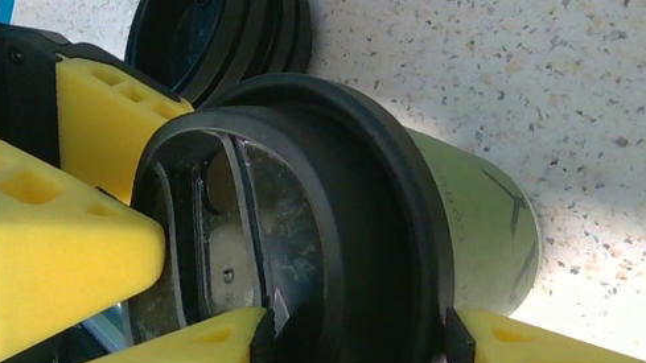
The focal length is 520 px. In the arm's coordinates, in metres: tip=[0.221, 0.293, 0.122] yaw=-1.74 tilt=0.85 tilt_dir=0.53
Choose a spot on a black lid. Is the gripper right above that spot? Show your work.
Black lid: pixel (324, 258)
Going straight down, the gripper lands at: (361, 334)
Offset right in the image ≈ 0.000 m
Offset up in the image ≈ 0.014 m
Image right, in the arm's axes = (cos(yaw), sin(yaw)) = (cos(-1.74), sin(-1.74)) = (-0.168, -0.986)
Image up, in the arm's axes = (-sin(yaw), cos(yaw)) = (0.986, -0.168)
Move = offset right × image right + offset up × image up = 0.000 × (-0.168, -0.986) + 0.014 × (0.986, -0.168) = (0.014, -0.002) m
Target = tip + move = (0.221, 0.293) + (0.014, -0.002) = (0.235, 0.291) m
Distance to move = √(0.014² + (-0.002)²) = 0.014 m
Lined up (within 0.02 m)? 0.014 < 0.02, so yes
